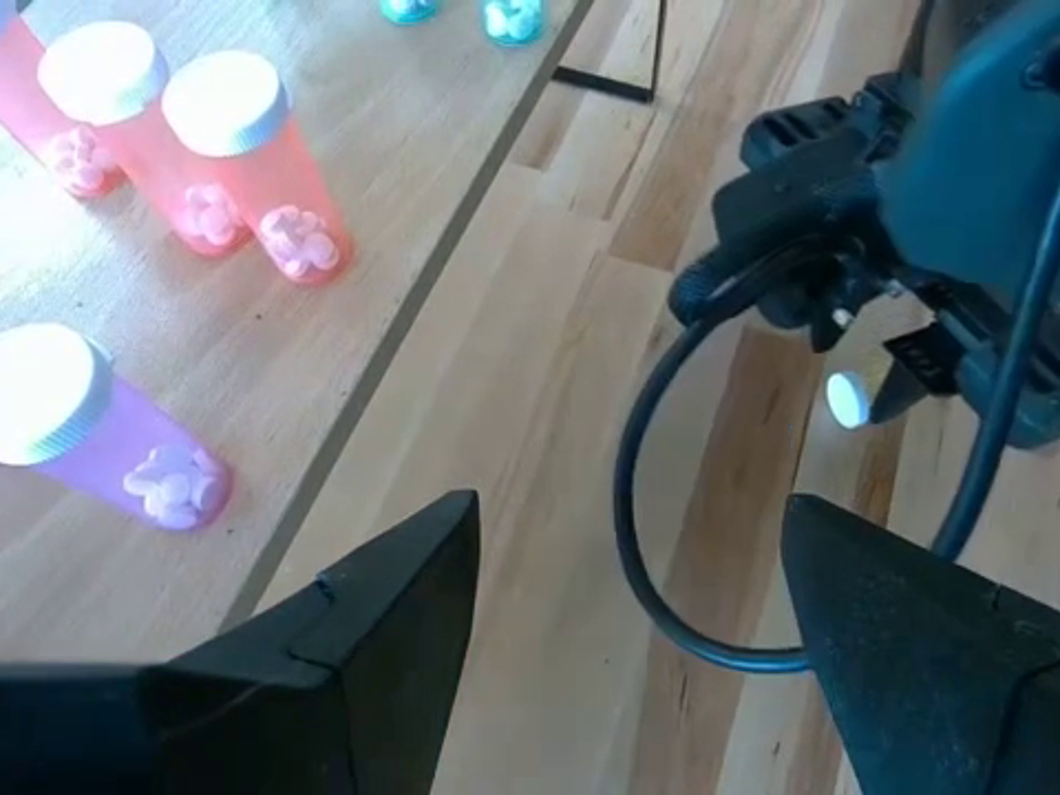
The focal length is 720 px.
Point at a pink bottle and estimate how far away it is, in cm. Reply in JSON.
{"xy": [226, 96], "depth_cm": 15.9}
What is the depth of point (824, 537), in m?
0.092
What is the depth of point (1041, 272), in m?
0.159
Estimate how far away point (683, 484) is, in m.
0.332
